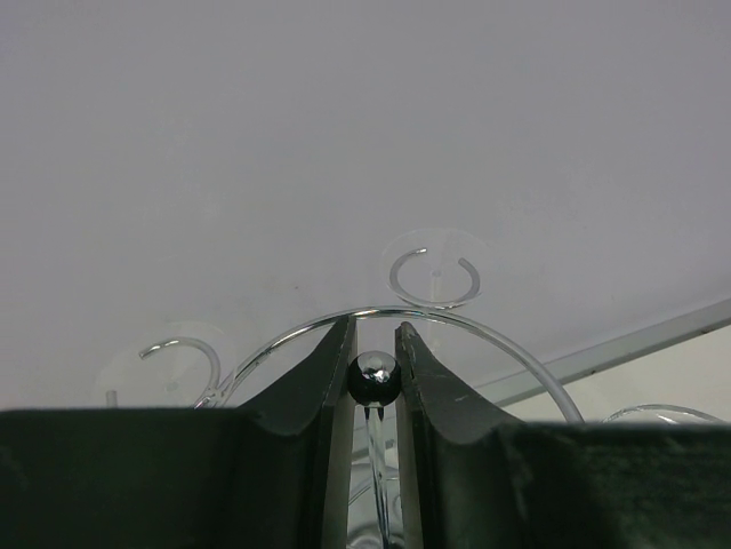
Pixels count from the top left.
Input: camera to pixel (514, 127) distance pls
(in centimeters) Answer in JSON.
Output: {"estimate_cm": 27.0}
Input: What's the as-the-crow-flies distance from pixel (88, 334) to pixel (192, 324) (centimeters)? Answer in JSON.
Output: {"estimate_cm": 5.9}
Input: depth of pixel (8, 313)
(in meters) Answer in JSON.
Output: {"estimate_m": 0.241}
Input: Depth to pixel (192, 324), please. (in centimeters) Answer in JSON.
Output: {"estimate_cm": 28.5}
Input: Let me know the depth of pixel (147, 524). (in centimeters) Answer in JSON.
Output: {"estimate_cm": 2.9}
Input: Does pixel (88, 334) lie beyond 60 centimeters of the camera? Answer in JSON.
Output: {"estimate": false}
